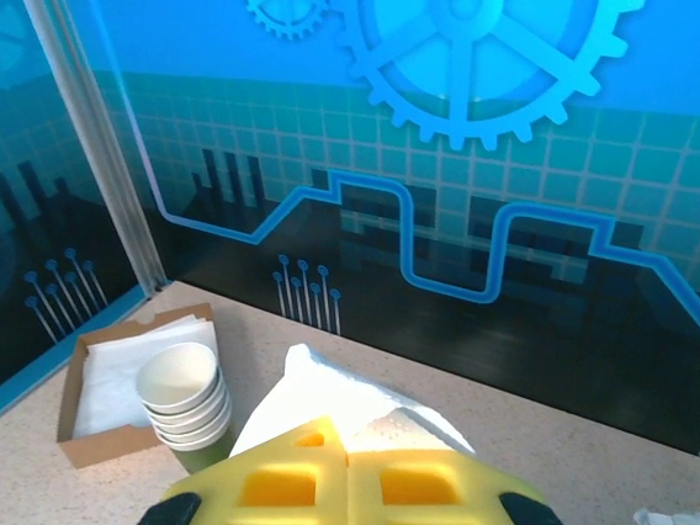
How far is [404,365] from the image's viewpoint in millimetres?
733

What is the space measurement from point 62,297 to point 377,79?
2.180 ft

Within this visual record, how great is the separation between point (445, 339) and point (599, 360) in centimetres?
19.5

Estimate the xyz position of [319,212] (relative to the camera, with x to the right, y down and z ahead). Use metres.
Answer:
(-0.043, -0.070, 0.676)

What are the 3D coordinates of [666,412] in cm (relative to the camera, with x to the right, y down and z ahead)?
(37.4, 17.7, 57.3)

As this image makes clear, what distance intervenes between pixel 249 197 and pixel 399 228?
0.25 metres

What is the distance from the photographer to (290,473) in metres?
0.07

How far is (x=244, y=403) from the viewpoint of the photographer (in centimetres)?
69.4

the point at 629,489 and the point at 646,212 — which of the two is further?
the point at 629,489

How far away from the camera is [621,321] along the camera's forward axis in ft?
1.77

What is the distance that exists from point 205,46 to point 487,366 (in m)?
0.57

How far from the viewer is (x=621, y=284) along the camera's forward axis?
51.7 cm

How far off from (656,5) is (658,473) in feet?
1.65

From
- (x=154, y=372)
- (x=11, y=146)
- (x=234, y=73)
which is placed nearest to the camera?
(x=154, y=372)

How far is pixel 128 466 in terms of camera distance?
24.48 inches

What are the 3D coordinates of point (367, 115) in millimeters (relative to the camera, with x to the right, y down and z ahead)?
(20, -171, 559)

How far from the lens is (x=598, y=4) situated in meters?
0.40

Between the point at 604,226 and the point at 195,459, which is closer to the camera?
the point at 604,226

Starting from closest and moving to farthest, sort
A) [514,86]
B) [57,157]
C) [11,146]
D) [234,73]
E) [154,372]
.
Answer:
[514,86] → [154,372] → [234,73] → [11,146] → [57,157]

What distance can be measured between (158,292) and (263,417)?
36.14 inches

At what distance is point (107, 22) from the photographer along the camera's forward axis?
680 mm

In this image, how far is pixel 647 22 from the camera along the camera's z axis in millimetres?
391

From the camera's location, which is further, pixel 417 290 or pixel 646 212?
pixel 417 290
